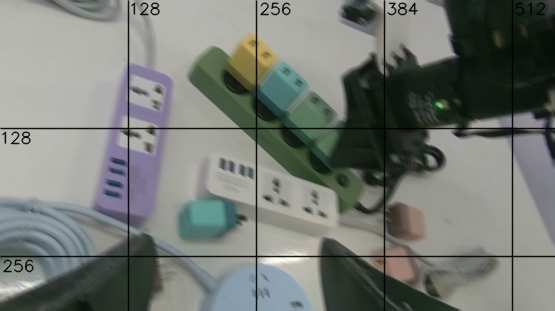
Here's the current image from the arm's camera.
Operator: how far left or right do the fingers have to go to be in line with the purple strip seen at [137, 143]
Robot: Left 99 mm
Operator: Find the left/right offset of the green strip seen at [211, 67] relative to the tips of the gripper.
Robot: Left 40 mm
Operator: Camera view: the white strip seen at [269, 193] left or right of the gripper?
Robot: Right
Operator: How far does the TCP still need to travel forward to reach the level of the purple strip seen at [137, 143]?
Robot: 179 mm
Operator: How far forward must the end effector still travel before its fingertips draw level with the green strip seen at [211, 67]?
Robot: 302 mm
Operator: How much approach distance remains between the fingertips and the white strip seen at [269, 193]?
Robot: 178 mm
